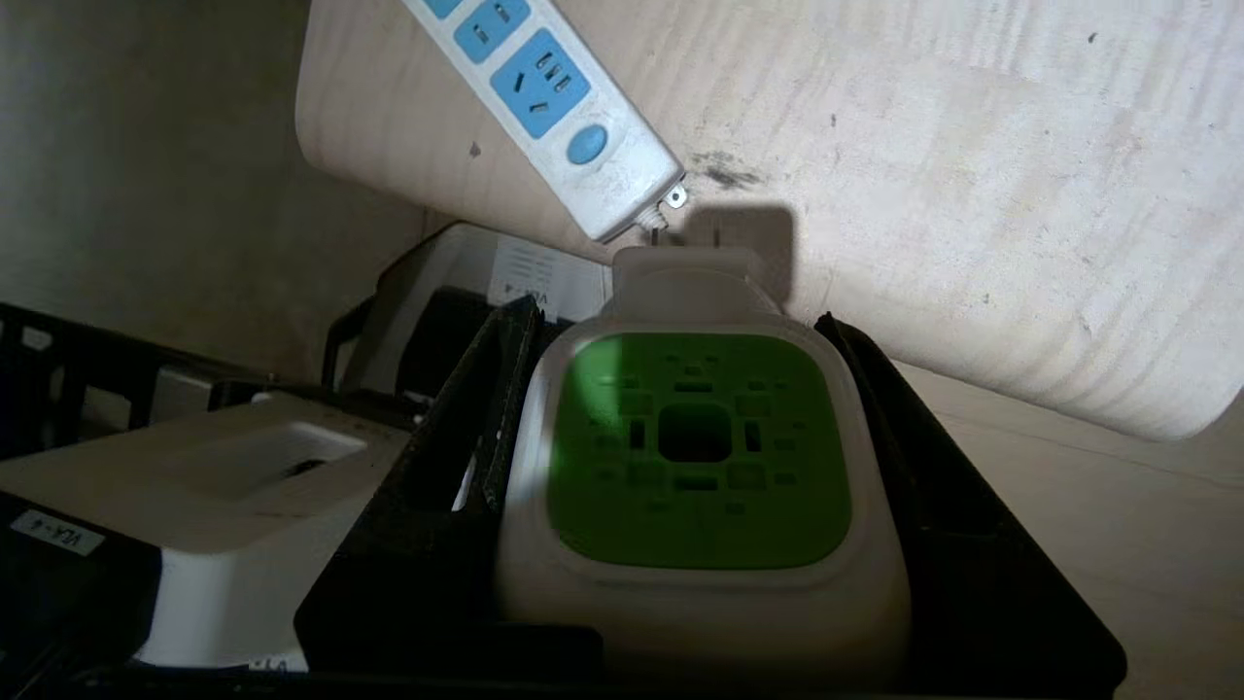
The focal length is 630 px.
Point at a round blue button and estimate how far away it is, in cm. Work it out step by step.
Position in the image: (589, 142)
Endpoints: (570, 161), (604, 127)
Size in the image = sqrt((604 - 570)^2 + (161 - 127)^2) = 48 px
Actual size ≈ 2.3 cm
Depth = focal length * actual size / size in the image = 630 * 2.3 / 48 = 30.2 cm
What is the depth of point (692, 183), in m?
0.304
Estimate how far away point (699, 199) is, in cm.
30.3
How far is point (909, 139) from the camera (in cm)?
27.7
